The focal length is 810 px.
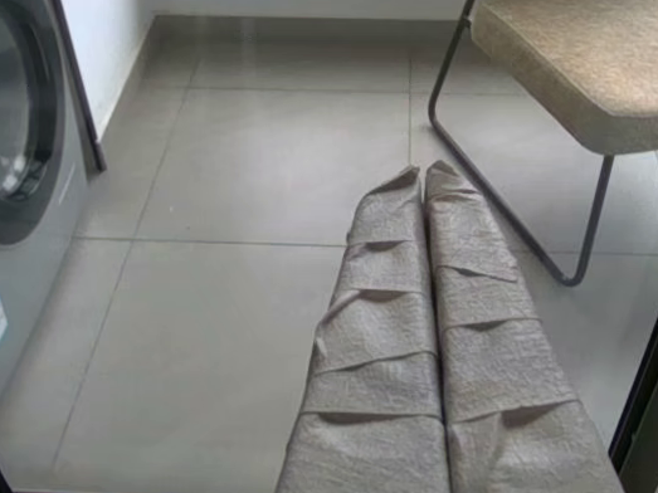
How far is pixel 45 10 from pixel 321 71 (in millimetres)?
673

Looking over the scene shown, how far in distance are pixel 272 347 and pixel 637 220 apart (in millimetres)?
693

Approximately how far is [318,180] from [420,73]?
38.2cm

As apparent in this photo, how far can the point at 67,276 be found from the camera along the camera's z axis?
1.460 meters

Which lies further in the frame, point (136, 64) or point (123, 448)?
point (136, 64)

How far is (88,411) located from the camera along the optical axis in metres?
1.276

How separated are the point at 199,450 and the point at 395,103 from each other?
0.848 m

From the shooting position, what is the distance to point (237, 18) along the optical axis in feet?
6.173

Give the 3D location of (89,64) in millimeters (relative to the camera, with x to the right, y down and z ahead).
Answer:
(-445, -339, 1549)

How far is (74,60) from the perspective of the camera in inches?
56.85

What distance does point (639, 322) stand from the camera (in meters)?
1.324

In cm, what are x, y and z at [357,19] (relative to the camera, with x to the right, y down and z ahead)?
(6.9, -51.0, 184.6)

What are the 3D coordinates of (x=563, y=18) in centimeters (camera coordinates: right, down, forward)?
(40.3, -38.9, 138.5)

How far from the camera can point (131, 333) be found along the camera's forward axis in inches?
53.91

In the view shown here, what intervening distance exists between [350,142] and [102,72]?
502 millimetres

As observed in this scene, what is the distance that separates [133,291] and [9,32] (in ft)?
1.536

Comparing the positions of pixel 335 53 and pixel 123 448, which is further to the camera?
pixel 335 53

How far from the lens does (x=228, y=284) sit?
142.2 centimetres

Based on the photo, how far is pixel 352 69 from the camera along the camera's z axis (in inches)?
70.86

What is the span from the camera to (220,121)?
171.1cm

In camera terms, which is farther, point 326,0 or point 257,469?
point 326,0
